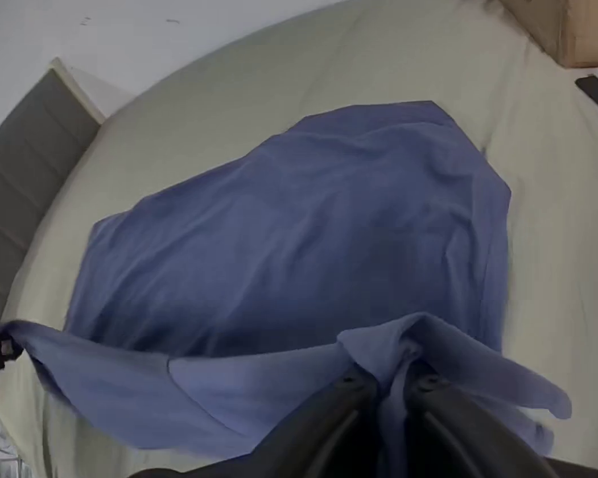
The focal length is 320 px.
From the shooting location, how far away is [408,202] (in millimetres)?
269

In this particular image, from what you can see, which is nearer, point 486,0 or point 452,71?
point 452,71

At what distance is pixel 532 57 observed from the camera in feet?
1.04

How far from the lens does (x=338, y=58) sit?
511mm

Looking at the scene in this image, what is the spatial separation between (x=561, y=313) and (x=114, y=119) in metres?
1.40

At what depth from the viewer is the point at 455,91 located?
1.102ft

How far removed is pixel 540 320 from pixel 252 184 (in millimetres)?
320

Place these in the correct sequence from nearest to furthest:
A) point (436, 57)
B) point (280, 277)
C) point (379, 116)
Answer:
point (280, 277)
point (379, 116)
point (436, 57)

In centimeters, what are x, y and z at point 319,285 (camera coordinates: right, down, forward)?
(1.6, 3.9, 26.9)

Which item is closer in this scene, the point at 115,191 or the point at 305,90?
the point at 305,90

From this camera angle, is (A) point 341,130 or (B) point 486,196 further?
(A) point 341,130

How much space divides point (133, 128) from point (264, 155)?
68.0 cm

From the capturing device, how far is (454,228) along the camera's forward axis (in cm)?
23.4

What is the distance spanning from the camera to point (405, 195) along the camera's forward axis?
0.897ft

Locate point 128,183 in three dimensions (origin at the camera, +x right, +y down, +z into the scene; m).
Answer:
(-0.353, -0.106, 0.611)

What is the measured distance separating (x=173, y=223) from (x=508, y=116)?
432 millimetres

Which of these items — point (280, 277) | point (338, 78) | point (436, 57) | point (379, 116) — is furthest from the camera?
point (338, 78)

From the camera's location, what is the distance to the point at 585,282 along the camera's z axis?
0.17m

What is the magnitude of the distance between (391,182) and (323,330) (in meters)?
0.15

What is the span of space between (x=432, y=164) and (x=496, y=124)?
9.9 cm

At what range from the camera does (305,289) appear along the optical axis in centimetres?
27.3

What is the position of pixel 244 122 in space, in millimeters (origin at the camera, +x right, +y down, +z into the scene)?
(-95, -185, 508)

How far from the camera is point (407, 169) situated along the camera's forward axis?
0.29m
